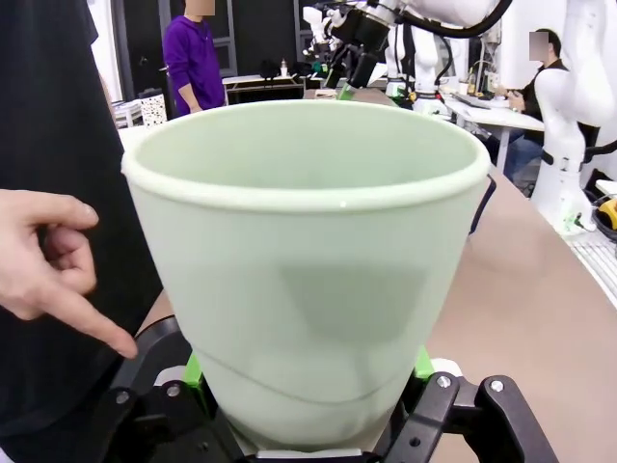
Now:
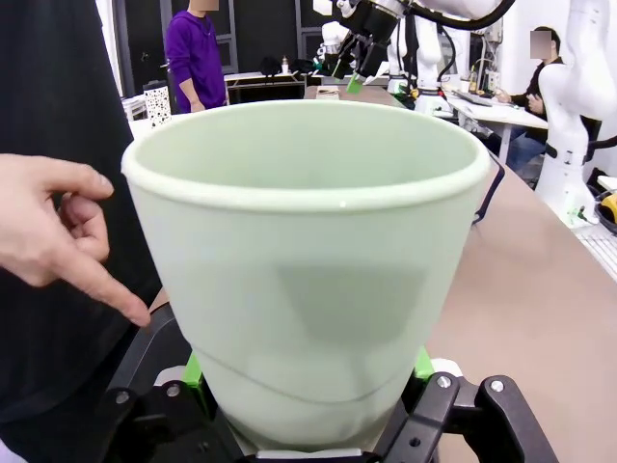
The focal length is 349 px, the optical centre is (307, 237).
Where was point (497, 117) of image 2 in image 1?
[496, 120]
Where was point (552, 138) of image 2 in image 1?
[549, 144]
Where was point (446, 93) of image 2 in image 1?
[444, 95]
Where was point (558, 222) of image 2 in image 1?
[552, 231]
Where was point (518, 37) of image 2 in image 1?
[516, 38]
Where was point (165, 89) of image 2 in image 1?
[161, 97]
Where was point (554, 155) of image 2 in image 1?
[550, 162]
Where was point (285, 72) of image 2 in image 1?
[284, 75]
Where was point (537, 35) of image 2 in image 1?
[537, 36]
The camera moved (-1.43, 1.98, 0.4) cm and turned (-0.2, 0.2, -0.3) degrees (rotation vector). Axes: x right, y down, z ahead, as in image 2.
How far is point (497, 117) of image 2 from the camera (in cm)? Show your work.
Same point in image 1: (496, 120)
Lens distortion: too large to triangulate
Depth ≈ 164.3 cm
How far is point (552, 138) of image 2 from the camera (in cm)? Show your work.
Same point in image 1: (549, 144)
Lens distortion: too large to triangulate
Depth ≈ 68.3 cm
